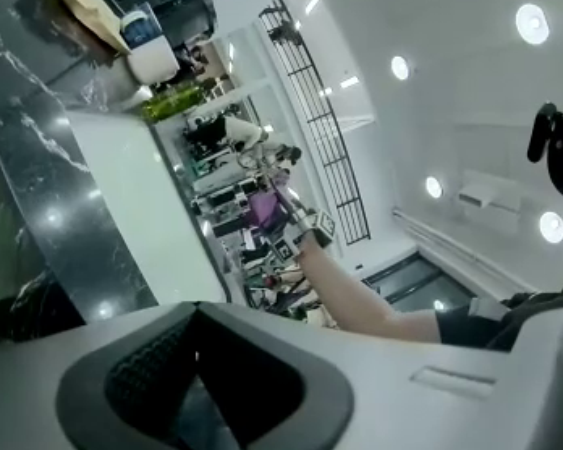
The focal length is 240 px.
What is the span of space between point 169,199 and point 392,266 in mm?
6984

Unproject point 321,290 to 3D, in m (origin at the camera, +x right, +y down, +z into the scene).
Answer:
(0.088, 0.142, 0.559)

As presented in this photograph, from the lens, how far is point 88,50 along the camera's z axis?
0.645ft

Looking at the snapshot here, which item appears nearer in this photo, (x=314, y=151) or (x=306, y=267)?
(x=306, y=267)

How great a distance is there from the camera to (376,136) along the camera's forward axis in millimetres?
6140

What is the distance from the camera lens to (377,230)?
7.310m

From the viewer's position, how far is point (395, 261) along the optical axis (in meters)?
6.517

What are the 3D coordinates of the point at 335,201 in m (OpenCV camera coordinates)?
(1.422, -0.590, 6.673)

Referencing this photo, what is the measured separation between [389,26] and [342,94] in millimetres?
1912

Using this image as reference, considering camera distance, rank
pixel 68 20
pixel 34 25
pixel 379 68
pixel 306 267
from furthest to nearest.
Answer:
pixel 379 68, pixel 306 267, pixel 68 20, pixel 34 25

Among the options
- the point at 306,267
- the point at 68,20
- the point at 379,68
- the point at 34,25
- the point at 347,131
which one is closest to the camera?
the point at 34,25

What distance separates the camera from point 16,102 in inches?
3.21

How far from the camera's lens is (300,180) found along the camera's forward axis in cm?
625.6

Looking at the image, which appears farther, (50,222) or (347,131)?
(347,131)

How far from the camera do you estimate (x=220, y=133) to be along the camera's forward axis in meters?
3.708

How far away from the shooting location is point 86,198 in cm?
14.4

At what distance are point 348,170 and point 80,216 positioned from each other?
6.729 metres

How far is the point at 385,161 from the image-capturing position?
645.1 cm

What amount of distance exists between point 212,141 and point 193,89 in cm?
363.4

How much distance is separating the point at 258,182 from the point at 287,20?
6196mm

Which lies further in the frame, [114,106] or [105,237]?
[114,106]

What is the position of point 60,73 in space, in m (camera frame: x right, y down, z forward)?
(-0.194, -0.138, 0.134)

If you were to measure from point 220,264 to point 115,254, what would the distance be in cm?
42.4
